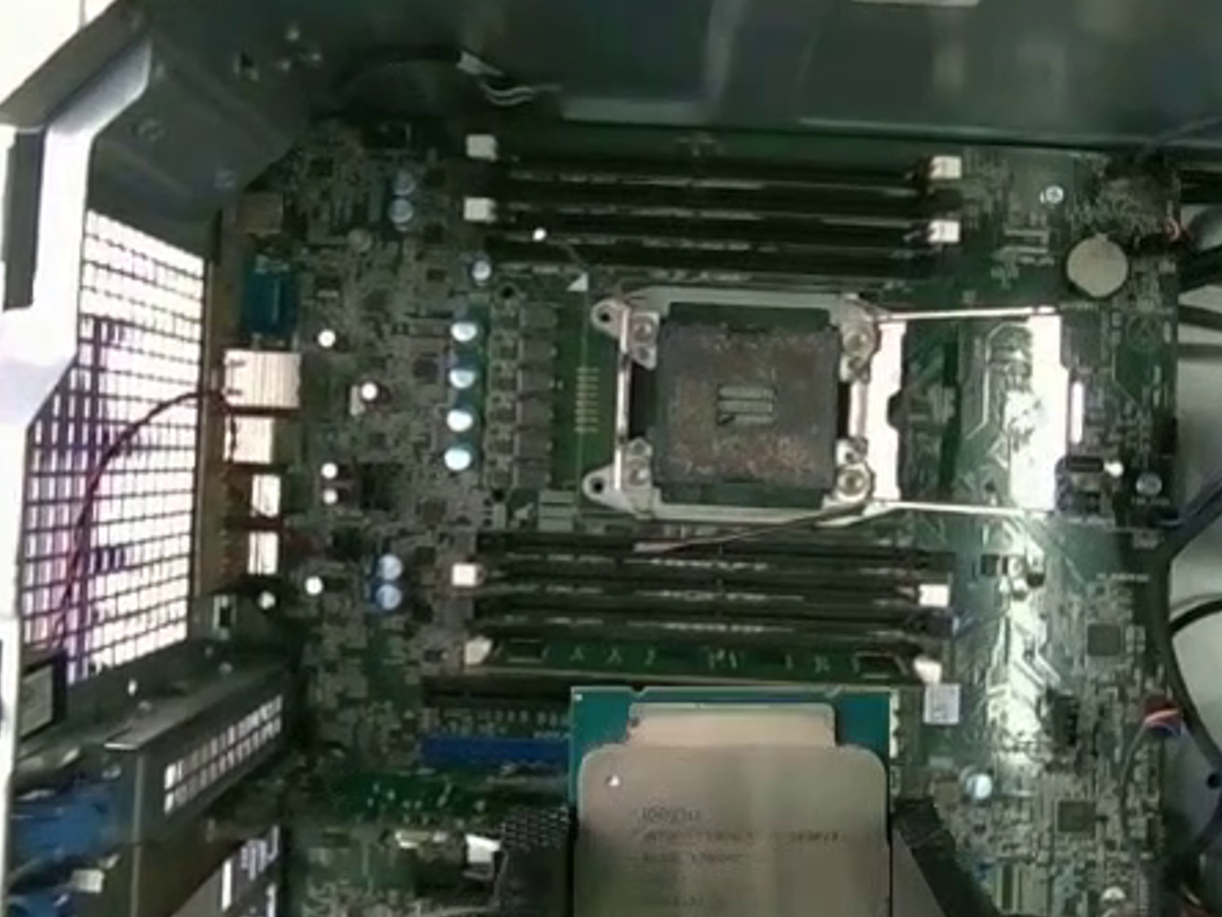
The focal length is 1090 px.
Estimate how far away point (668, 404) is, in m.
0.356
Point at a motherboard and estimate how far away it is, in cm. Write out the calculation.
Location: (665, 410)
Endpoints: (242, 539), (1140, 564)
Apparent size = sqrt((1140 - 242)**2 + (564 - 539)**2) = 898 px
Real size ~ 29.0 cm
Distance = focal length * real size / apparent size = 1090 * 29.0 / 898 = 35.2 cm
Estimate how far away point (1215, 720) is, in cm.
37.0
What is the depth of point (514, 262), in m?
0.356
